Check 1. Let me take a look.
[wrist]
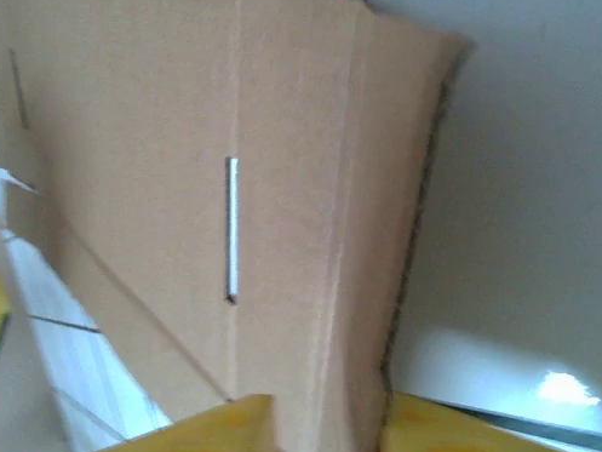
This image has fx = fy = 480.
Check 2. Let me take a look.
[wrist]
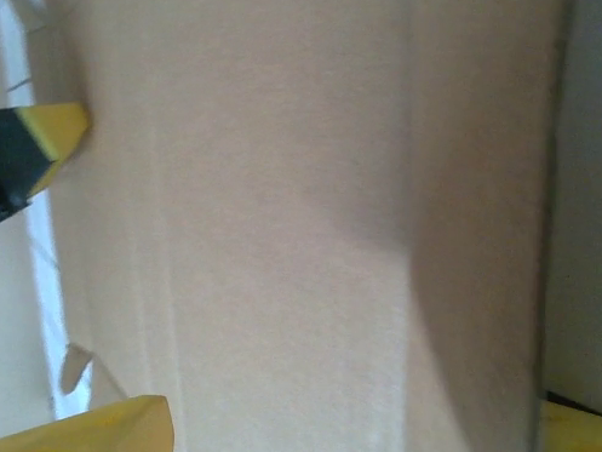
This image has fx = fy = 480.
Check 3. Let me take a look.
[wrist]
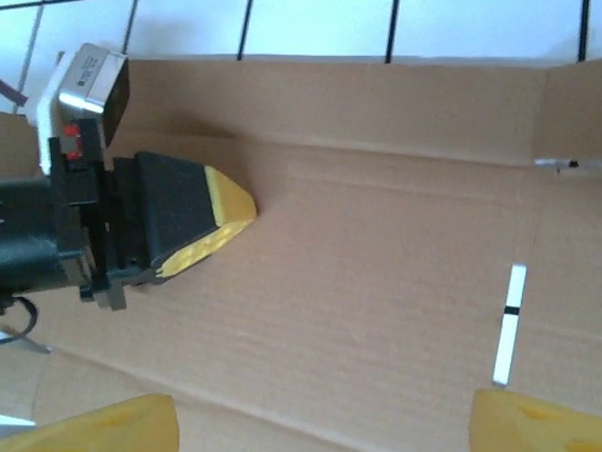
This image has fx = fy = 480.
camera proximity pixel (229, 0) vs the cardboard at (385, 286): cardboard at (385, 286)
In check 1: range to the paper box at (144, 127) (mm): 193
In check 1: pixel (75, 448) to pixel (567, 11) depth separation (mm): 560
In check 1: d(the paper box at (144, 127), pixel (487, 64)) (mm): 144
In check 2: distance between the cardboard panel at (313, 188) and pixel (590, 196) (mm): 71
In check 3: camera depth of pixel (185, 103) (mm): 326
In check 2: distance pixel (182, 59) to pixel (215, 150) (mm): 42
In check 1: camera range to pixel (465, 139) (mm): 92
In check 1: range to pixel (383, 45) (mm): 91
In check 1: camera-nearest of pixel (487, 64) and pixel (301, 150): pixel (487, 64)
